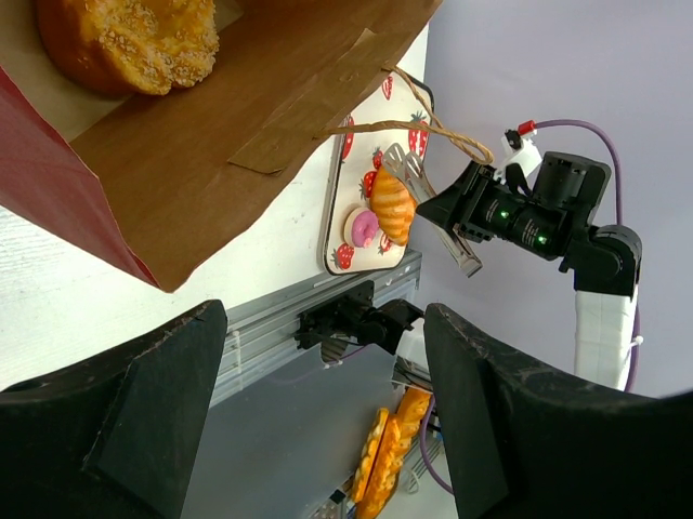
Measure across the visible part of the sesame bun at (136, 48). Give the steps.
Physical size ≈ 13.2 cm
Edge pixels: (44, 48), (218, 48)
Apparent size = 218 − 44 = 174 px
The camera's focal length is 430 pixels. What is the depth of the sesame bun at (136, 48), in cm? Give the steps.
Distance from the camera = focal length × physical size ÷ apparent size = 430 × 13.2 ÷ 174 = 32.6 cm
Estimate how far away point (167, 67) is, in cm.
33.5
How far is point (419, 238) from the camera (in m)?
0.971
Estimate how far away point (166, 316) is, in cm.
49.4
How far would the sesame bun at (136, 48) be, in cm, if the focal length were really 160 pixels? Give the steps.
Distance from the camera = focal length × physical size ÷ apparent size = 160 × 13.2 ÷ 174 = 12.1 cm
